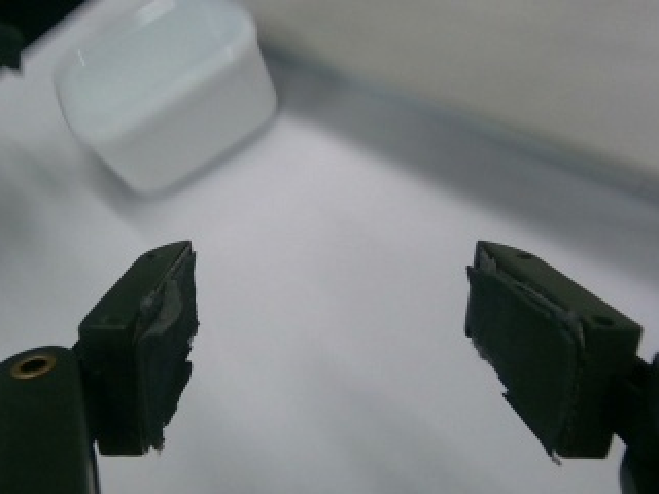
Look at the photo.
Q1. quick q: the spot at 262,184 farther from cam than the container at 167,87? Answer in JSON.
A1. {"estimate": true}

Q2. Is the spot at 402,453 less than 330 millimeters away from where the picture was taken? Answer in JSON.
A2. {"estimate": true}

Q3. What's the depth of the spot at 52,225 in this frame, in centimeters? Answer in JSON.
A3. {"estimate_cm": 30.0}

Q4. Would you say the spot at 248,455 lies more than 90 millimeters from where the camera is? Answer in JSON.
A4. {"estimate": true}

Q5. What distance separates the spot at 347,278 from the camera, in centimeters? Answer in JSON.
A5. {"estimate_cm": 22.6}

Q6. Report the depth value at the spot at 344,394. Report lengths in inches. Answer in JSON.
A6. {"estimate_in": 7.8}

